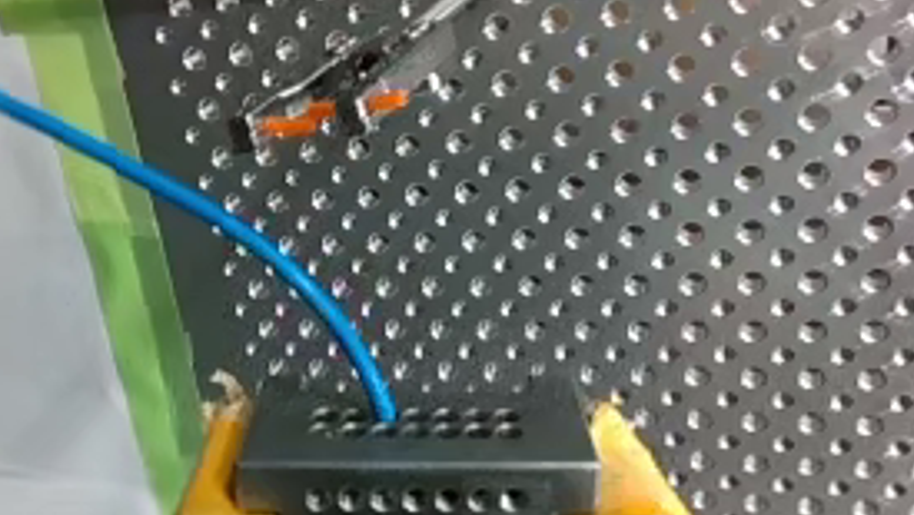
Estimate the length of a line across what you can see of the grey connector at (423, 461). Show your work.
Physical size ≈ 4.0 cm
Opposite edges: (237, 461), (596, 461)
Apparent size = 596 - 237 = 359 px
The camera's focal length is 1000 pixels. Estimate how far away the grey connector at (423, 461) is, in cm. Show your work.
Depth = focal length × physical size / apparent size = 1000 × 4.0 / 359 = 11.1 cm
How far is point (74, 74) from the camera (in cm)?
40.6
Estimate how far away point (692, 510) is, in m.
0.416
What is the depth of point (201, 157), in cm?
40.6
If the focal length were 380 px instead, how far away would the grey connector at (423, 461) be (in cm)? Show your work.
Depth = focal length × physical size / apparent size = 380 × 4.0 / 359 = 4.2 cm
